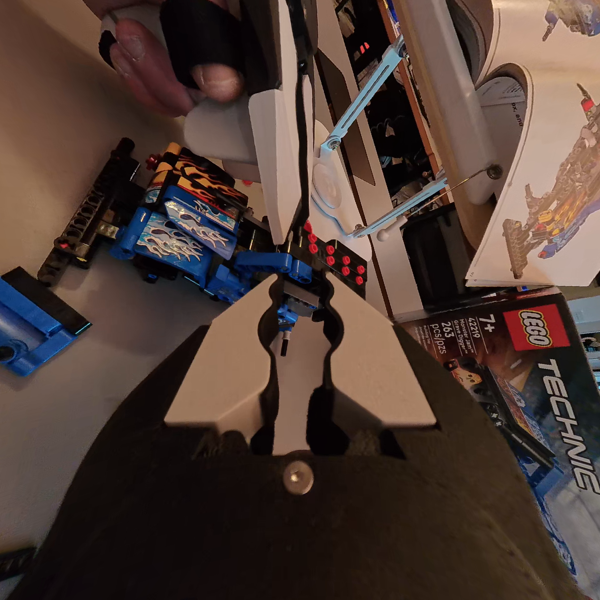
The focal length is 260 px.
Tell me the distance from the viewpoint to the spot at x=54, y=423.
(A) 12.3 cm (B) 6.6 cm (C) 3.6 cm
A
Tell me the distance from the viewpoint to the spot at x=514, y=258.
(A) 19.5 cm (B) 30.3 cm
A
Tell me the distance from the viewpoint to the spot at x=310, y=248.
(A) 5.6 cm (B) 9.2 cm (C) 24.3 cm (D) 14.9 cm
D
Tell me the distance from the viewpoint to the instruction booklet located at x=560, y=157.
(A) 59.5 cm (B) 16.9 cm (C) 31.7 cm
B
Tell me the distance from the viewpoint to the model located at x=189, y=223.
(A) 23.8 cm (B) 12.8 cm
B
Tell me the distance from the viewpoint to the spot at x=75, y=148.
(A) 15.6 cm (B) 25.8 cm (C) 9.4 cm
A
